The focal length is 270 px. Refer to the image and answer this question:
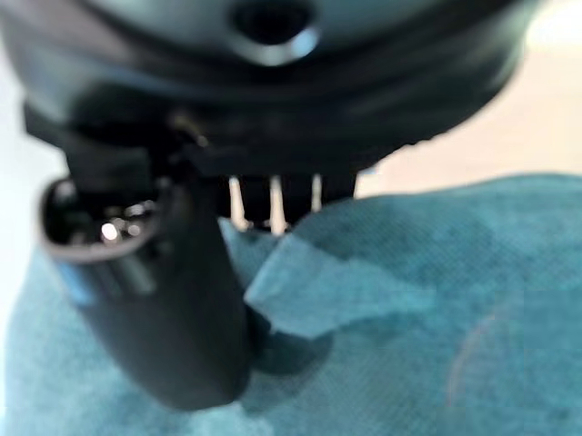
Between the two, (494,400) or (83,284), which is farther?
(494,400)

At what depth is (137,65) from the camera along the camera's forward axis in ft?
0.140

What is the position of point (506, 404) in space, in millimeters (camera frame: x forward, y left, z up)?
(75, -60, -49)

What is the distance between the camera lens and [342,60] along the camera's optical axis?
45 millimetres

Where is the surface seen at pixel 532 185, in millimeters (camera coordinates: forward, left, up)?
(97, -86, 15)

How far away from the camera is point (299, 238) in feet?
0.308

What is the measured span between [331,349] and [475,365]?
42 mm

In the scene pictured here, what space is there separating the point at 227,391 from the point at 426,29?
0.099 m

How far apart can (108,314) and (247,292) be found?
1.69 inches

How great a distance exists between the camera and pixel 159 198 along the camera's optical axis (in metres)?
0.057

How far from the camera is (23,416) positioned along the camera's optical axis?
10.2cm

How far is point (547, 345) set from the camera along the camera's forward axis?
77mm

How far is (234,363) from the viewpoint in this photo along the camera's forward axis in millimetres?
80

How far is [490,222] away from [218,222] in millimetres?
85

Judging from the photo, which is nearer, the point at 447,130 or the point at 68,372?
the point at 447,130

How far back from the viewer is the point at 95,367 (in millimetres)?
105

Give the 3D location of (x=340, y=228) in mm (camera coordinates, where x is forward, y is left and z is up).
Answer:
(93, -17, 0)

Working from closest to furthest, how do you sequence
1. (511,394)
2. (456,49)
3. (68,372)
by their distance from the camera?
1. (456,49)
2. (511,394)
3. (68,372)

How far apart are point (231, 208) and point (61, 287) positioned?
77 mm

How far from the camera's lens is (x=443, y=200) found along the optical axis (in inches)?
3.66

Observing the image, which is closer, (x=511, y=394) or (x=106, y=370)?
(x=511, y=394)

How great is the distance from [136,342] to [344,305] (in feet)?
0.194

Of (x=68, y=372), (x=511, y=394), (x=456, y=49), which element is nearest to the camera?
(x=456, y=49)
